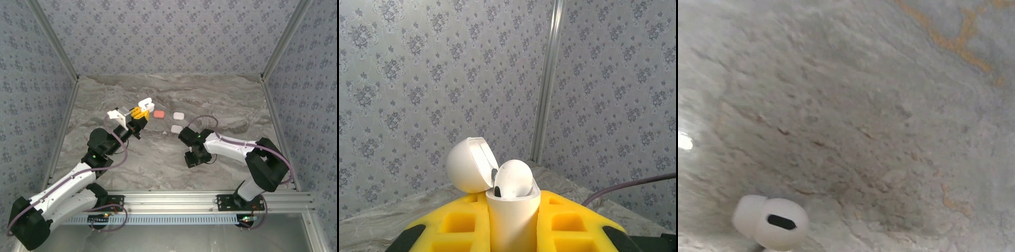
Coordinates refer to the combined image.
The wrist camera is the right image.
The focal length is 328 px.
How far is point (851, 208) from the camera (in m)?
0.104
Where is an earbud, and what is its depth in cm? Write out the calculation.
Position in the image: (772, 225)
Edge pixels: (750, 238), (809, 224)
Size in pixels = √((809 - 750)² + (238 - 224)²) = 61 px
Physical size ≈ 1.8 cm
Distance from the camera = focal length · physical size / size in pixels = 328 · 1.8 / 61 = 9.7 cm
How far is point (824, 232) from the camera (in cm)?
10.8
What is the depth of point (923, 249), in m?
0.111
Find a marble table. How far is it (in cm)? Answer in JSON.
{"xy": [911, 77], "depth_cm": 8.8}
